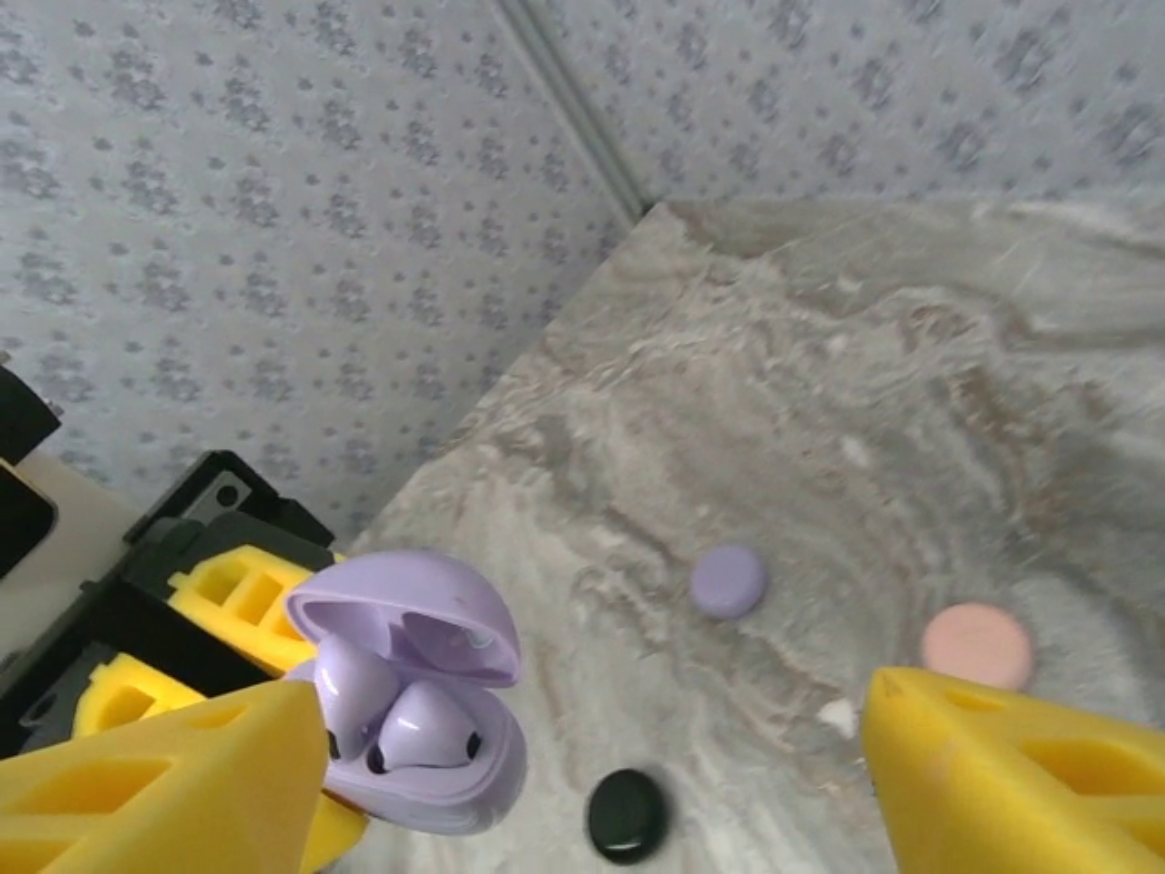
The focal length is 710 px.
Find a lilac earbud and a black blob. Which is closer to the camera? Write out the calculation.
Lilac earbud: pixel (426, 732), depth ~ 11.5 cm
Black blob: pixel (628, 805), depth ~ 39.2 cm
Compare the depths: 11.5 < 39.2
Closer: lilac earbud
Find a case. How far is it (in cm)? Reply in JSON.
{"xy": [419, 609], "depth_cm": 12.0}
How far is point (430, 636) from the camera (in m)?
0.129
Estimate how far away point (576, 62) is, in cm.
80.9
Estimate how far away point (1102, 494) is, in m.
0.377
